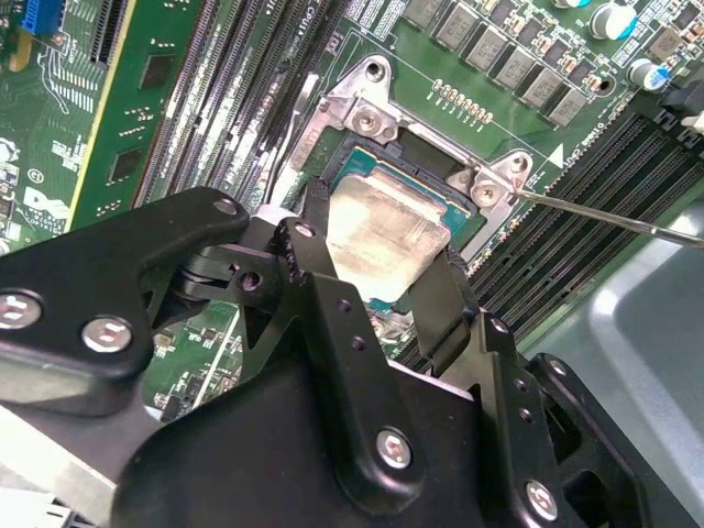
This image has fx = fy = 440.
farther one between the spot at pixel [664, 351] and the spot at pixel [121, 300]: spot at pixel [664, 351]
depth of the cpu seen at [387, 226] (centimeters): 14.3
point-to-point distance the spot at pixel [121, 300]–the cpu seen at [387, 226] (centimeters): 9.2
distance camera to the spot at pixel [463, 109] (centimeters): 13.4
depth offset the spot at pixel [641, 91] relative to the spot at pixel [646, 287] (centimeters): -2.9
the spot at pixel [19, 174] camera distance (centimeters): 14.8
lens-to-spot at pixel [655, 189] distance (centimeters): 14.5
